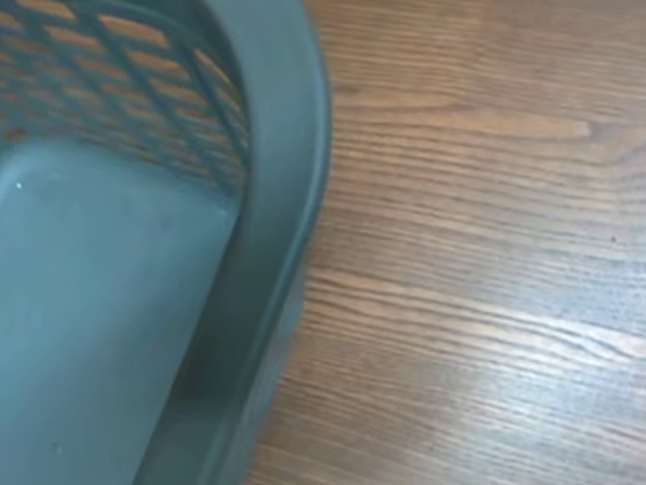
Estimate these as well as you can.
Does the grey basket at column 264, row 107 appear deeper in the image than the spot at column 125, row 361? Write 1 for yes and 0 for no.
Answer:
0
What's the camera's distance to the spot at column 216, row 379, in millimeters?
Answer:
roughly 134 mm
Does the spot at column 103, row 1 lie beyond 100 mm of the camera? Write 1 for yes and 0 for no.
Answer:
1
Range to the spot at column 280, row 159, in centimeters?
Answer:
roughly 14.0 cm
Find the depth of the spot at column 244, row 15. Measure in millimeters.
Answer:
roughly 147 mm
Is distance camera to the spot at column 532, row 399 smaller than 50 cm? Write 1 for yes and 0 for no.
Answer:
1
